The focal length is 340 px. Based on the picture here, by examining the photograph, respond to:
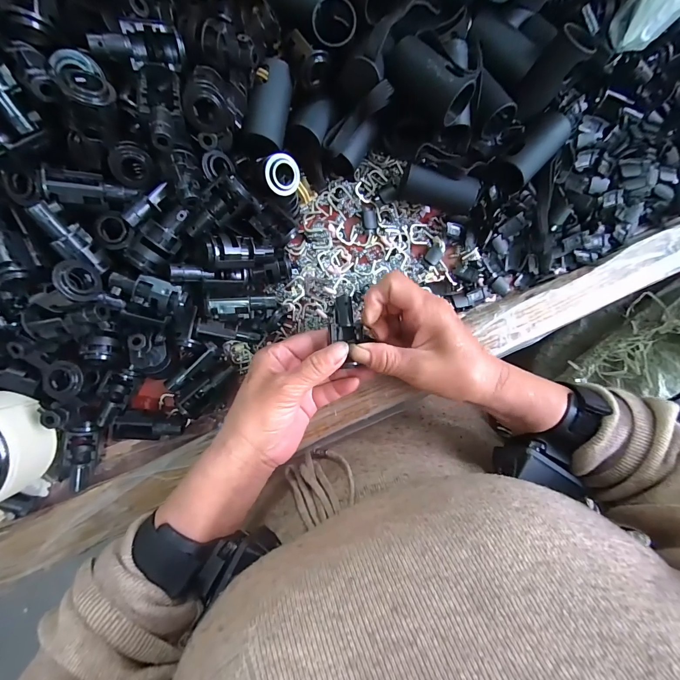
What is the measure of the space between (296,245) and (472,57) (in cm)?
19.9

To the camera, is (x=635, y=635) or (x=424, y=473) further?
(x=424, y=473)

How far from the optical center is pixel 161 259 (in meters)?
0.24

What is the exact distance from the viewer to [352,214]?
30.4cm

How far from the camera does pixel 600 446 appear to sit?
0.24 m

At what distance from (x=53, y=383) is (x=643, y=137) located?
53.3 centimetres

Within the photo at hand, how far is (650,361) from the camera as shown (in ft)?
1.11

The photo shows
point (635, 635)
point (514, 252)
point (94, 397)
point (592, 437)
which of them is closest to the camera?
point (635, 635)

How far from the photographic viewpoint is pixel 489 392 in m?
0.23

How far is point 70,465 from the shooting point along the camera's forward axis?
27.4 centimetres

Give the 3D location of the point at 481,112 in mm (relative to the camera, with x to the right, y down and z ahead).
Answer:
(114, -184, 271)

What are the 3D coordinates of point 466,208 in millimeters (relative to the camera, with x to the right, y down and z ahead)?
(108, -112, 285)

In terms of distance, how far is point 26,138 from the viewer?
0.684 feet

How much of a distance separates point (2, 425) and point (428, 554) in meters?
0.28

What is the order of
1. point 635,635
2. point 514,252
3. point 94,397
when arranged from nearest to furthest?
point 635,635, point 94,397, point 514,252

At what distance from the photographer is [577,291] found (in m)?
0.32

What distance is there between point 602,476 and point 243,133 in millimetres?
367

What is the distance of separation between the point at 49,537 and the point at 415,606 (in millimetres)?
302

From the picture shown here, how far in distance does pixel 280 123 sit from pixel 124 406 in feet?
0.83

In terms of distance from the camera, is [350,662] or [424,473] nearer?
[350,662]

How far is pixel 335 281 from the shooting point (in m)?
0.30

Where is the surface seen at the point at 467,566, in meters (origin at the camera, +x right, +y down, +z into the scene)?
(0.056, 0.101, 0.149)

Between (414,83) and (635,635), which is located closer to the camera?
(635,635)
